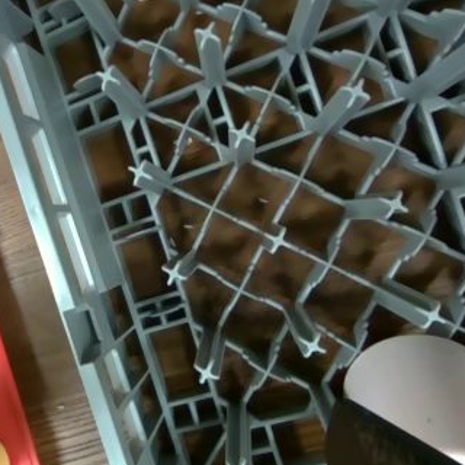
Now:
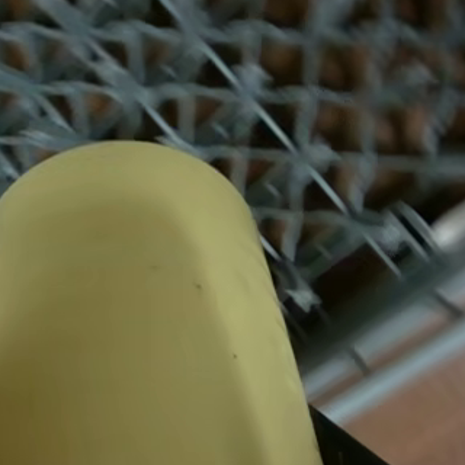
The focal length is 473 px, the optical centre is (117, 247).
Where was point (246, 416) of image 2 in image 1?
out of view
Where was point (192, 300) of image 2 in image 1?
out of view
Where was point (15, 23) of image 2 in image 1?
out of view
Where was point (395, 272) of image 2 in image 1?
out of view
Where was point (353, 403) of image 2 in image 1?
out of view
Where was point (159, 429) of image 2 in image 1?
out of view
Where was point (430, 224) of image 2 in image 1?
out of view
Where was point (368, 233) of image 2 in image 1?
out of view
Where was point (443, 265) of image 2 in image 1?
out of view
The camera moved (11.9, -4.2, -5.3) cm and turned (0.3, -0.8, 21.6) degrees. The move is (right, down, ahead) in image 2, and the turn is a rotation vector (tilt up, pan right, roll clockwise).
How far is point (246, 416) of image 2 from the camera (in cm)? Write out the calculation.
In image 1: out of view, so can't triangulate
Depth: about 6.8 cm
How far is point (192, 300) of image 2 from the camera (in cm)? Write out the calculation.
In image 1: out of view, so can't triangulate
Depth: about 7.7 cm
